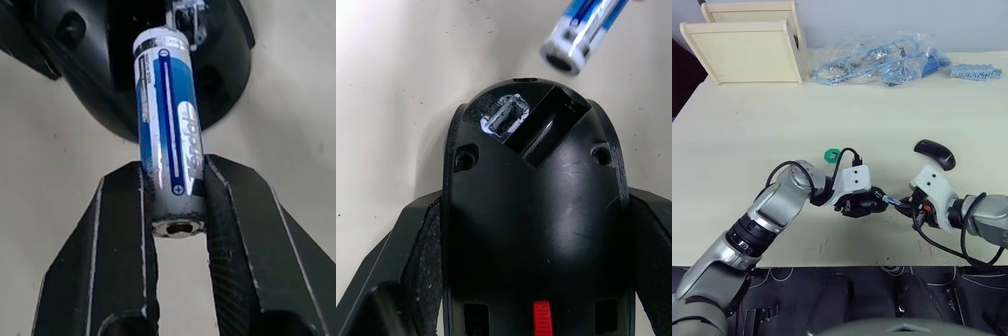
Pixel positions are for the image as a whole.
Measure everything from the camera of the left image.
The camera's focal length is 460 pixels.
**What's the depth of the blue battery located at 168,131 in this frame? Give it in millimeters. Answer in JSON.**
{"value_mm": 97}

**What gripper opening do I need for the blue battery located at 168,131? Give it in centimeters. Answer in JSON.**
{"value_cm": 1.3}

